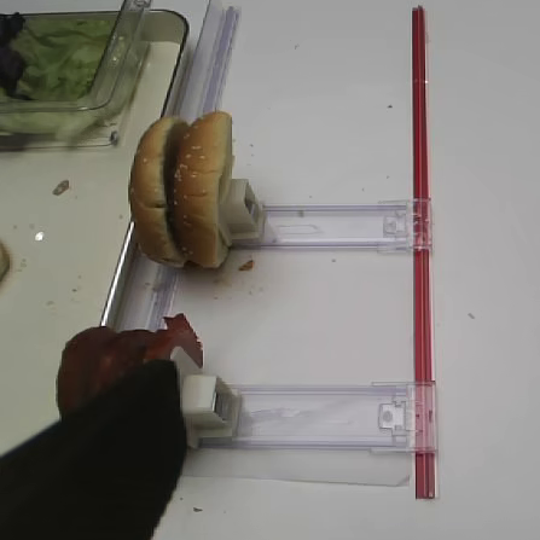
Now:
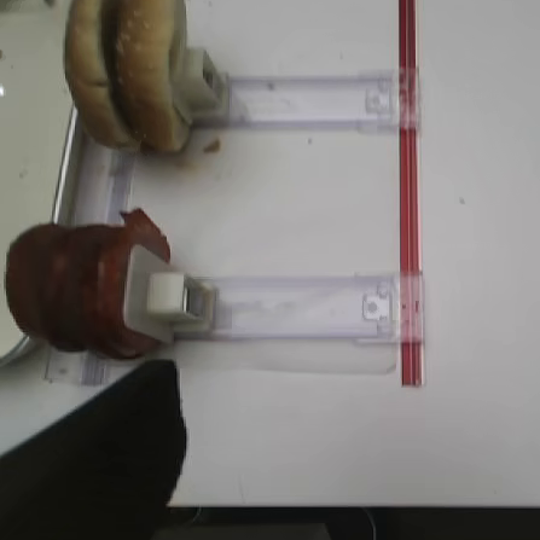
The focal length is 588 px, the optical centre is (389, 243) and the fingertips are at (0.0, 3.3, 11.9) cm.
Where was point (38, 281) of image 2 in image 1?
[87, 376]
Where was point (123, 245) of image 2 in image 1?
[165, 346]
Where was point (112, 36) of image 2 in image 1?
[172, 167]
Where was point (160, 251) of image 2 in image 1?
[195, 356]
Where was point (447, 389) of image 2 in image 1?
[462, 502]
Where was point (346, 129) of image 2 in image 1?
[365, 250]
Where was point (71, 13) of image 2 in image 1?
[140, 147]
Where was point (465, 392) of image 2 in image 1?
[479, 505]
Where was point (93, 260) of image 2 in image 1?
[137, 358]
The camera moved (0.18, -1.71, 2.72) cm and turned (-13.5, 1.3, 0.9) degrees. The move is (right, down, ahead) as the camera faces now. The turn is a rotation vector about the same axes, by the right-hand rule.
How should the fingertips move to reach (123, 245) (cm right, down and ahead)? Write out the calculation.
Same point in image 1: (165, 346)
Lens distortion: small
With the camera's turn undone = (165, 346) rotated by (13.5, -1.3, -0.9) degrees = (153, 210)
Disparity in y = 210 - 245 = -35 px
Pixels from centre = 210 - 243 = -33 px
Depth = (focal length * move down - pixels from centre * move ahead) / disparity = (588 * (-1.71) - (-33) * 2.72) / (-35) = (-1005.48 - (-89.76)) / (-35) = -915.72 / (-35) = 26.2 cm
Right of the camera = (x - centre x) * depth / focal length = (123 - 389) * 26.2 / 588 = -11.9 cm
Down from the camera = (y - centre y) * depth / focal length = (245 - 243) * 26.2 / 588 = 0.1 cm
From the fingertips = (right, down, depth) - fingertips = (-11.9, 0.1, 26.2) - (0.0, 3.3, 11.9) = (-11.9, -3.2, 14.3) cm
Would closing now pinch that exact spot? no
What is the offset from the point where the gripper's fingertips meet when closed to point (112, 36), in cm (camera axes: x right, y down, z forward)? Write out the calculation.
Same point in image 1: (172, 167)
Lens distortion: small
With the camera's turn undone = (172, 167) rotated by (13.5, -1.3, -0.9) degrees = (140, 21)
Disparity in x = 140 - 112 = 28 px
Pixels from centre = 140 - 389 = -249 px
Depth = (focal length * move right - pixels from centre * move ahead) / disparity = (588 * 0.18 - (-249) * 2.72) / 28 = (105.84 - (-677.28)) / 28 = 783.12 / 28 = 28.0 cm
Right of the camera ~ -13.0 cm
Down from the camera ~ -9.7 cm
From the fingertips = (right, down, depth) - fingertips = (-13.0, -9.7, 28.0) - (0.0, 3.3, 11.9) = (-13.0, -13.0, 16.1) cm
Would closing now pinch that exact spot? no
